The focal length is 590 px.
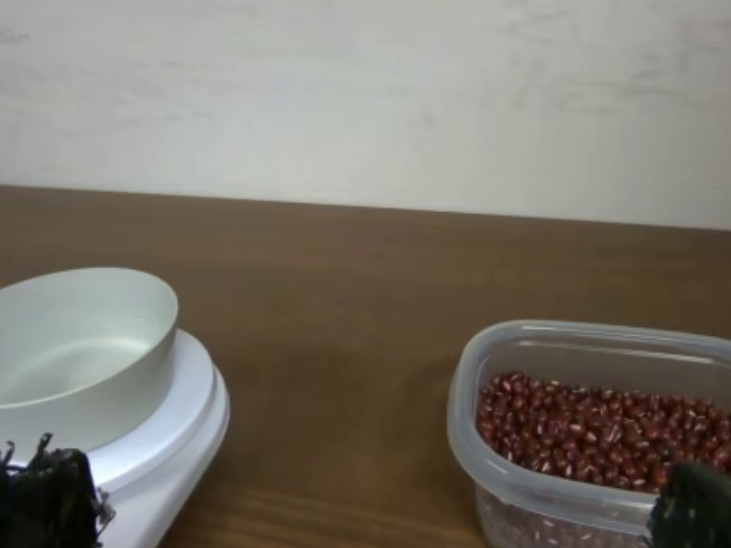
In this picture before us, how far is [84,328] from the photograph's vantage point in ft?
1.152

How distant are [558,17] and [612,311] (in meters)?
0.266

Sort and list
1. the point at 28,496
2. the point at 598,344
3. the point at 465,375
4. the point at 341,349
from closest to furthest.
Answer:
the point at 28,496
the point at 465,375
the point at 598,344
the point at 341,349

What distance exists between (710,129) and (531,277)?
0.743 ft

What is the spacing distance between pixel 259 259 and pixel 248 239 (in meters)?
0.044

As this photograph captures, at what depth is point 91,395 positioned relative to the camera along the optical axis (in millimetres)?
258

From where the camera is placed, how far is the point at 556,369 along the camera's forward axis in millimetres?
308

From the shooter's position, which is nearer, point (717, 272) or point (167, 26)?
point (717, 272)

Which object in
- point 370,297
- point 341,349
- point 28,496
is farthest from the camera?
point 370,297

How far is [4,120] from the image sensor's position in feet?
2.253

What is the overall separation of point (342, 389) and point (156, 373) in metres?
0.127

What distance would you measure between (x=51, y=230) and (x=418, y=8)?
0.427 m

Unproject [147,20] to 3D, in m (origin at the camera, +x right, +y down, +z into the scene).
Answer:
(-0.219, -0.256, 0.595)

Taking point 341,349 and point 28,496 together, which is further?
point 341,349

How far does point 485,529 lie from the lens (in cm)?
27.4

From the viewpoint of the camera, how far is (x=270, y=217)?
62.4 cm

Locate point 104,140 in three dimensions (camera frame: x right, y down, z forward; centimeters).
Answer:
(-29.5, -15.2, 67.1)

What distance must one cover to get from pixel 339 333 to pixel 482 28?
31.2 centimetres

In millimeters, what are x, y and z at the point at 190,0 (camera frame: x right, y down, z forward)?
(-170, -268, 576)

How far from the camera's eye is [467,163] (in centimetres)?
59.6

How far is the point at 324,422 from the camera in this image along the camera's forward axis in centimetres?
35.4

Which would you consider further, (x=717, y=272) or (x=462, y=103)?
(x=462, y=103)

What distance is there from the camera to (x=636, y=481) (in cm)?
24.3
